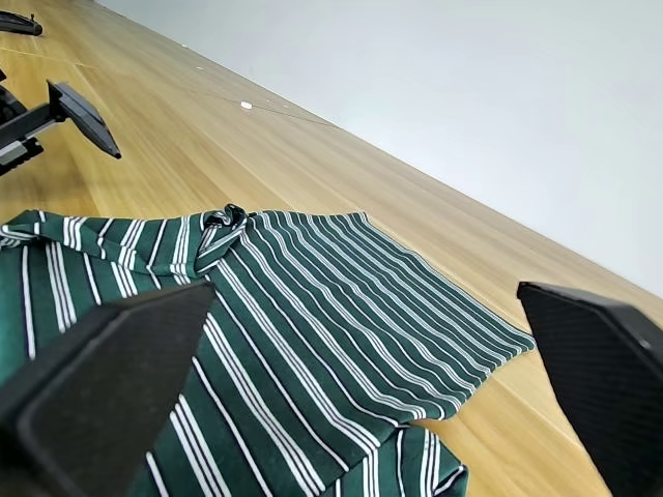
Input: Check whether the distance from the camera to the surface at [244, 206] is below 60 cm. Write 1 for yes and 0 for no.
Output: 1
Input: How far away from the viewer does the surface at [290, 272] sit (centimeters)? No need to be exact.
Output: 29 cm
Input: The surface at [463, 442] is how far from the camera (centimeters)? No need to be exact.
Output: 21 cm
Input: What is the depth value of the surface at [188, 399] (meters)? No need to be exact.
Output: 0.17 m
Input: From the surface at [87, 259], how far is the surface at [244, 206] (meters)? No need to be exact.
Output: 0.17 m
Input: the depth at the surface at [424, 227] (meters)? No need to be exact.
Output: 0.50 m
